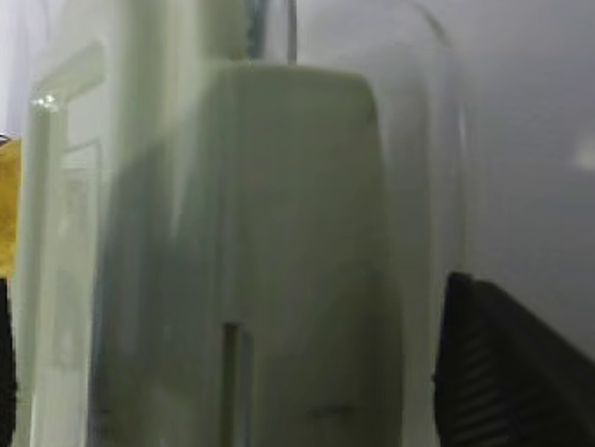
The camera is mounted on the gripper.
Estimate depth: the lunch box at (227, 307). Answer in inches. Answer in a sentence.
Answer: From the viewpoint of this photo, the lunch box at (227, 307) is 4.3 inches away.
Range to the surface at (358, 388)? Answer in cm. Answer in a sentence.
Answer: The camera sees the surface at (358, 388) at a depth of 11.7 centimeters.
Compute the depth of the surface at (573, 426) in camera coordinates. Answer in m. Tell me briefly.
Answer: The surface at (573, 426) is at a depth of 0.084 meters.
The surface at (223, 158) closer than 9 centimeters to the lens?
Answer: no
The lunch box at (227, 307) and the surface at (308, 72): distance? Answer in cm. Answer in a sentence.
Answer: The segment joining the lunch box at (227, 307) and the surface at (308, 72) has a length of 3.3 centimeters.
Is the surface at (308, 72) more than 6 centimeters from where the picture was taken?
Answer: yes
